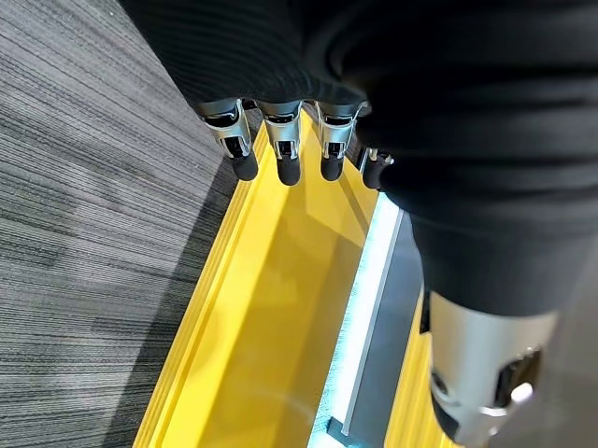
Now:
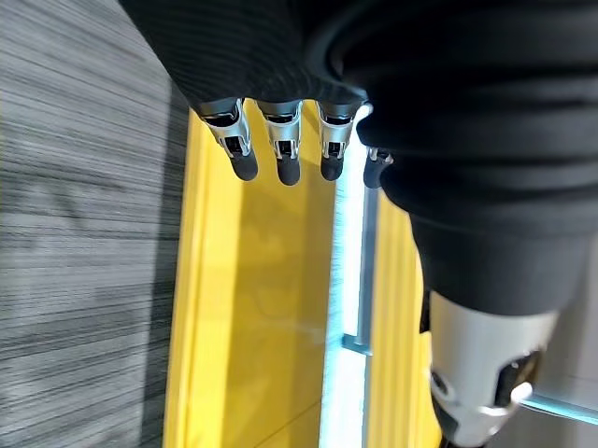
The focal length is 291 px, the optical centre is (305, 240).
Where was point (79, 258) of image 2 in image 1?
[93, 282]
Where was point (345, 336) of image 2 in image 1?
[331, 420]
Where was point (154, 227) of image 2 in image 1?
[173, 265]
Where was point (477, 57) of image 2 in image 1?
on the gripper
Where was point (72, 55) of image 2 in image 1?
[149, 100]
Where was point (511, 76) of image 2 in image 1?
on the gripper
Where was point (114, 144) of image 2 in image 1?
[161, 182]
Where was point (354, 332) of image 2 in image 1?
[342, 418]
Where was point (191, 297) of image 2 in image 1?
[187, 351]
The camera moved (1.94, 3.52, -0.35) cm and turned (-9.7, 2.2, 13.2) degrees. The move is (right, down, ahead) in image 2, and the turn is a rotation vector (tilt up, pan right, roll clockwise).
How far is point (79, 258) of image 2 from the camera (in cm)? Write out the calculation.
In image 1: (93, 282)
Lens distortion: small
With the camera's turn undone = (93, 282) rotated by (9.7, -2.2, -13.2) degrees = (91, 282)
Shift in y = 282 - 258 = 24 px
Pixels from centre = 282 - 240 = 42 px
Depth = (focal length × move down - pixels from centre × move ahead) / shift = (291 × 3.52 - 42 × (-0.35)) / 24 = (1024.32 - (-14.7)) / 24 = 1039.02 / 24 = 43.3 cm
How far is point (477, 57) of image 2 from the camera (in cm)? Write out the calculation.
In image 1: it moves with the camera, so can't triangulate
Depth by eye ≈ 4.4 cm
